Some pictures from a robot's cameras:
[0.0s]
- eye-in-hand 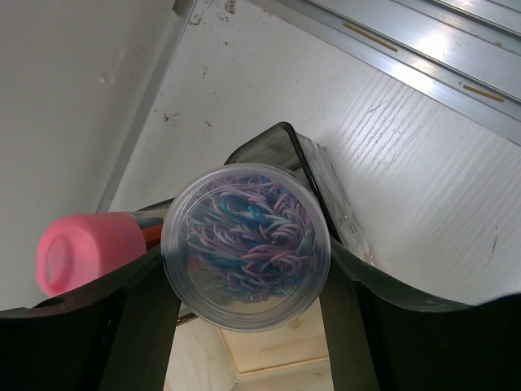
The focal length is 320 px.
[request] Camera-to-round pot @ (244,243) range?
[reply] 0.116 metres
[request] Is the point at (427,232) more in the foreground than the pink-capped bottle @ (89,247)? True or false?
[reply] False
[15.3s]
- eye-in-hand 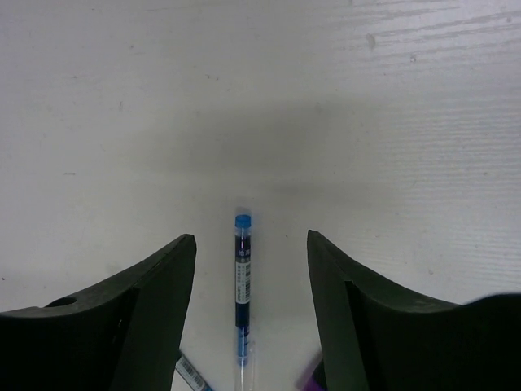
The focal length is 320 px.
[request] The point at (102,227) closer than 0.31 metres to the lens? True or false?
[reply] True
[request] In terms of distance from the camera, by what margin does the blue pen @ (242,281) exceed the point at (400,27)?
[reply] 0.059 metres
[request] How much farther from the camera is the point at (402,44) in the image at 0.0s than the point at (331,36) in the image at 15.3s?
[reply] 0.051 metres
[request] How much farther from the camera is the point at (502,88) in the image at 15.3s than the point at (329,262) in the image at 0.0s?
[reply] 0.026 metres
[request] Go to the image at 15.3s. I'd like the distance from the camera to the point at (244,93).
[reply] 0.171 metres
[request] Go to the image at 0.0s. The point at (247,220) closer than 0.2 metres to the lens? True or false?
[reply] True
